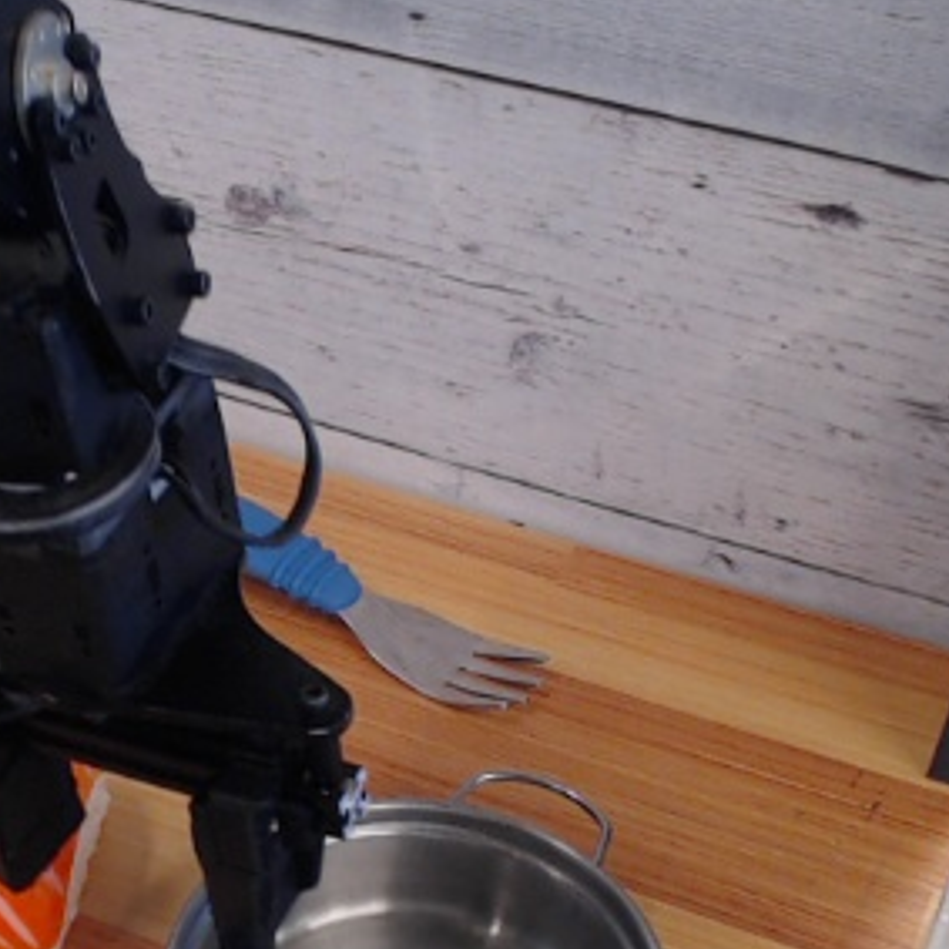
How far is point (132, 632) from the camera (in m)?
0.35
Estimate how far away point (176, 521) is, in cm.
35.6
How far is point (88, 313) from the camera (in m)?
0.32
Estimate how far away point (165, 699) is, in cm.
35.5
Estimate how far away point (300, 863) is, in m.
0.40
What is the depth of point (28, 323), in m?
0.31
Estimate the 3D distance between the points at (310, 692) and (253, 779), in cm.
1.9
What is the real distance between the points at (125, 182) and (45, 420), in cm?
3.8
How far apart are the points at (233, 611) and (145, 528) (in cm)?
2.8
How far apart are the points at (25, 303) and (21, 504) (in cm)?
3.5
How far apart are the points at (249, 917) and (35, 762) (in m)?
0.06
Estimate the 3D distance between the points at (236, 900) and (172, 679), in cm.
4.5
